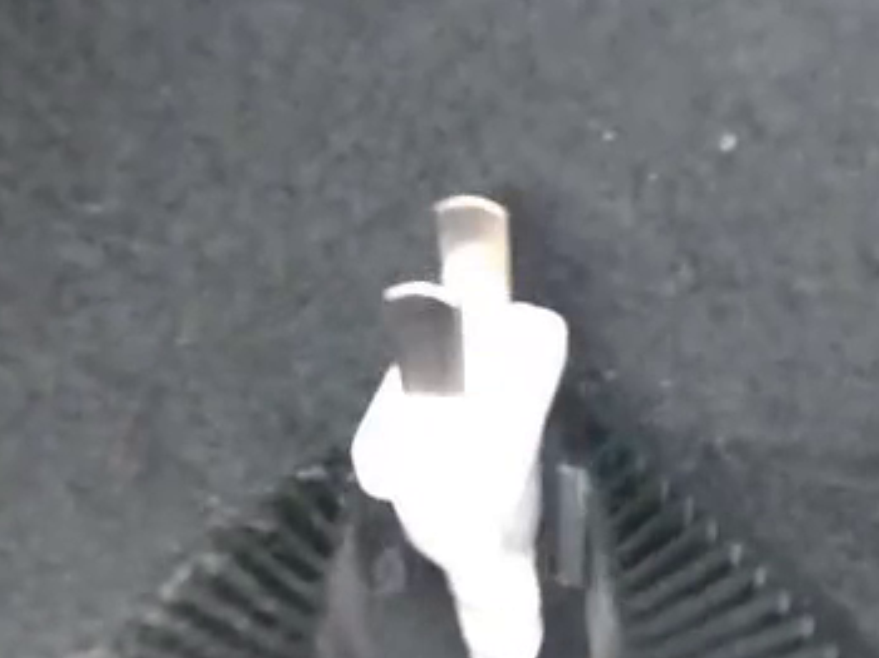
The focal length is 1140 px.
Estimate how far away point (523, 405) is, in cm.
10.6
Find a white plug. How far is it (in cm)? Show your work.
Position in the image: (448, 438)
Opposite edges: (359, 427), (539, 442)
Size in pixels = sqrt((539 - 359)^2 + (442 - 427)^2) = 181 px
Actual size: about 1.7 cm
Depth = focal length * actual size / size in pixels = 1140 * 1.7 / 181 = 10.7 cm
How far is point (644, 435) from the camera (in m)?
0.12
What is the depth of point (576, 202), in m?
0.10
